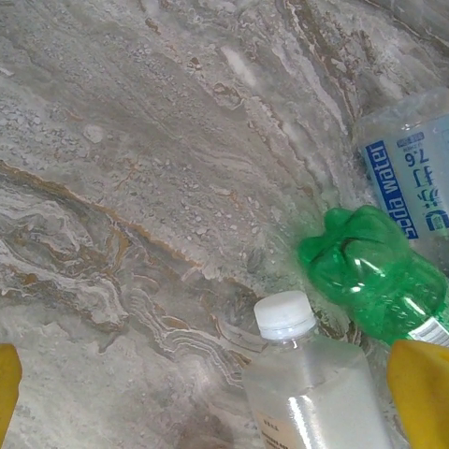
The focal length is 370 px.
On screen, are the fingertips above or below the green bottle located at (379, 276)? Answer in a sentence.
The fingertips appear below the green bottle located at (379, 276) in the picture.
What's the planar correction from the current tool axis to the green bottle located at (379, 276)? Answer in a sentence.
In the tool frame, pointing the fingers straight at the green bottle located at (379, 276) calls for a shift of 0.098 m to the right and 0.040 m down.
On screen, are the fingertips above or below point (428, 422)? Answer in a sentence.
In the image, the fingertips are above point (428, 422).
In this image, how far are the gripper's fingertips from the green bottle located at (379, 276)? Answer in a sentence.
Measured from the fingertips, the green bottle located at (379, 276) is 0.147 m away.
